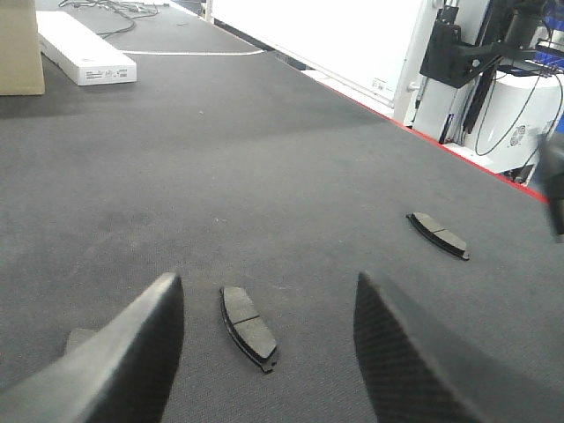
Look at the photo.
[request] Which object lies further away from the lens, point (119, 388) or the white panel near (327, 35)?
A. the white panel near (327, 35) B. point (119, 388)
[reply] A. the white panel near (327, 35)
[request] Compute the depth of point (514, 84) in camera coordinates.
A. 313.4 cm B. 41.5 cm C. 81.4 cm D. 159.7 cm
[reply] D. 159.7 cm
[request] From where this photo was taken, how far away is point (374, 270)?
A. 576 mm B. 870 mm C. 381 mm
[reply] A. 576 mm
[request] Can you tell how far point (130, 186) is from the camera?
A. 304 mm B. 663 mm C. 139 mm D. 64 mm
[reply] B. 663 mm
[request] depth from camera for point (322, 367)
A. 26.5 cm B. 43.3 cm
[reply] B. 43.3 cm
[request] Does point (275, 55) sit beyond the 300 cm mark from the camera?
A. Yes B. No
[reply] B. No
